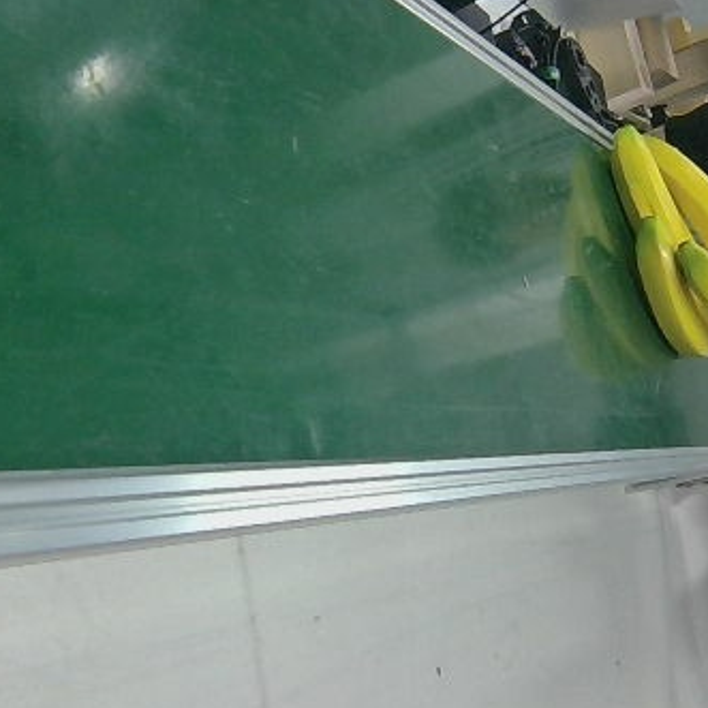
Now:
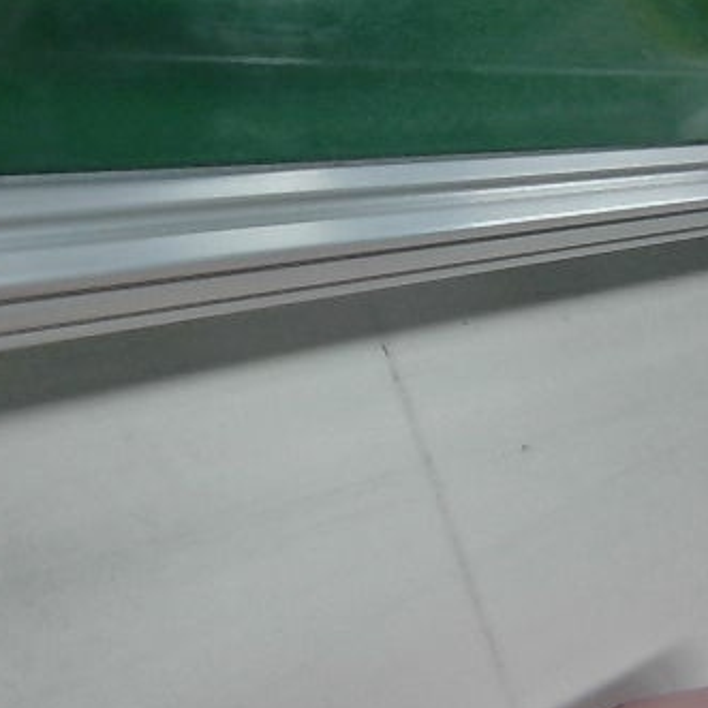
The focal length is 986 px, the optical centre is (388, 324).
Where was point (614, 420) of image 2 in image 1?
[377, 603]
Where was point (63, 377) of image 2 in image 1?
hidden
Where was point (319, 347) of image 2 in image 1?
hidden
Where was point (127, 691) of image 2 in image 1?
out of view
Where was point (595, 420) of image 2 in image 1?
[364, 602]
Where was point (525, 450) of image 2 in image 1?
[316, 620]
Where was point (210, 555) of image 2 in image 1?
[102, 677]
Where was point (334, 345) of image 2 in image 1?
hidden
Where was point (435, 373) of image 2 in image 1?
[266, 550]
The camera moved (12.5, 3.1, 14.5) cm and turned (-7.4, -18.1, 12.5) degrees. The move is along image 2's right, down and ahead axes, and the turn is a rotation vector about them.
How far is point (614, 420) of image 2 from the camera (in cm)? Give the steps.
Match in image 1: (377, 603)
Lens distortion: small
Corrected for the turn = (377, 603) rotated by (7.4, 18.1, -12.5) degrees = (742, 442)
Parallax in x = 742 - 614 = 128 px
Pixels from centre = 742 - 388 = 354 px
Depth = (focal length · move right - pixels from centre · move ahead) / parallax = (986 · 12.5 - 354 · 14.5) / 128 = (12325 - 5133) / 128 = 7192 / 128 = 56.2 cm
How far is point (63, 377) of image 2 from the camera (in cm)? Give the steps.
Match in image 1: hidden, so can't triangulate
Estimated depth ≈ 38.5 cm
